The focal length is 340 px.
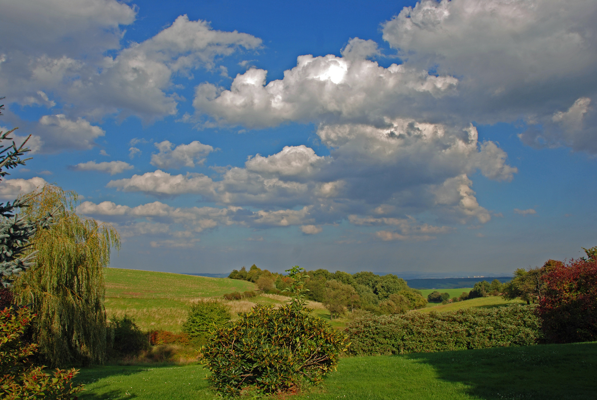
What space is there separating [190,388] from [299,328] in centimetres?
492

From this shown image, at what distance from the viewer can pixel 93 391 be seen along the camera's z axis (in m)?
11.6

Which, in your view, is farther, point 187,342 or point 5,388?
point 187,342

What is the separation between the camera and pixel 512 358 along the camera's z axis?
12.5 metres

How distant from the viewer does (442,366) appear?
1269 cm

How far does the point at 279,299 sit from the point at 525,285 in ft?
144

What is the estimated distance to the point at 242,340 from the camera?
28.4 feet

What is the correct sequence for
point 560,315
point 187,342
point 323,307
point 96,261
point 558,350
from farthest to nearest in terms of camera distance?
1. point 323,307
2. point 187,342
3. point 96,261
4. point 560,315
5. point 558,350

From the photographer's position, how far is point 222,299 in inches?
2506

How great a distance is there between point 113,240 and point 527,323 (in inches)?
993

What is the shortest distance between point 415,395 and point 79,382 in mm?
12499

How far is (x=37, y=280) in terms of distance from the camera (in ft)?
58.7

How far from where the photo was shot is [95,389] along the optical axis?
11961 mm

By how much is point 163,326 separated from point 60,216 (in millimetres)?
25002

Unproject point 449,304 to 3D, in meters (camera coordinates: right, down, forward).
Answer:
(35.16, 24.34, 78.56)

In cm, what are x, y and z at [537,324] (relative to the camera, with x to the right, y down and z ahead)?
(1349, 700, 1902)

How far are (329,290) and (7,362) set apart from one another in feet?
223

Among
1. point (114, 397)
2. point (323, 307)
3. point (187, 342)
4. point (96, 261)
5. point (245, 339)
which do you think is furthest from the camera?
point (323, 307)

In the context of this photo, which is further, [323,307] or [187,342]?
[323,307]

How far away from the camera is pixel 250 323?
9359 mm

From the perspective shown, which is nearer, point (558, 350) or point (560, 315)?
point (558, 350)

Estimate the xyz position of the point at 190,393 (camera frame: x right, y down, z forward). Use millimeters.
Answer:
(-3316, 5943, 10391)

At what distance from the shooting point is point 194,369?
59.3ft
